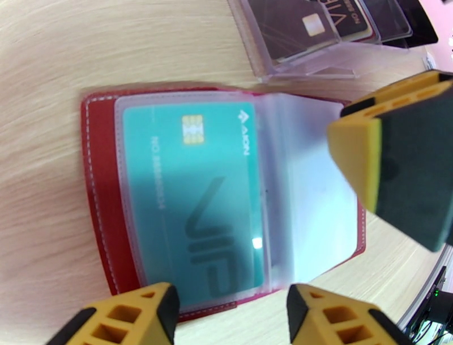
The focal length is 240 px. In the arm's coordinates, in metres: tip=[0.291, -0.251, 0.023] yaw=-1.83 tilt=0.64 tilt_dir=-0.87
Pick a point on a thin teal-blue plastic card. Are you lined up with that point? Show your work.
Thin teal-blue plastic card: pixel (193, 198)
Where the gripper would land if it went straight down: (224, 285)
Error right in the image ≈ -0.015 m
Error up in the image ≈ 0.040 m
Image right, in the arm's axes = (cos(yaw), sin(yaw)) = (cos(-1.83), sin(-1.83)) = (-0.256, -0.967)
Image up, in the arm's axes = (-sin(yaw), cos(yaw)) = (0.967, -0.256)
Move = error right × image right + error up × image up = -0.015 × (-0.256, -0.967) + 0.040 × (0.967, -0.256) = (0.043, 0.004) m
Goal = tip + move = (0.291, -0.251) + (0.043, 0.004) = (0.334, -0.247) m
Distance to move = √(0.043² + 0.004²) = 0.043 m
Lined up (within 0.02 m)? 0.043 ≥ 0.02, so no
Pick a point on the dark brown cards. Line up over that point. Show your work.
Dark brown cards: pixel (306, 29)
Where the gripper would land if it went straight down: (224, 285)
Error right in the image ≈ 0.029 m
Error up in the image ≈ 0.117 m
Image right, in the arm's axes = (cos(yaw), sin(yaw)) = (cos(-1.83), sin(-1.83)) = (-0.256, -0.967)
Image up, in the arm's axes = (-sin(yaw), cos(yaw)) = (0.967, -0.256)
Move = error right × image right + error up × image up = 0.029 × (-0.256, -0.967) + 0.117 × (0.967, -0.256) = (0.106, -0.058) m
Goal = tip + move = (0.291, -0.251) + (0.106, -0.058) = (0.397, -0.309) m
Distance to move = √(0.106² + (-0.058)²) = 0.121 m
Already lined up (within 0.02 m)? 0.121 ≥ 0.02, so no
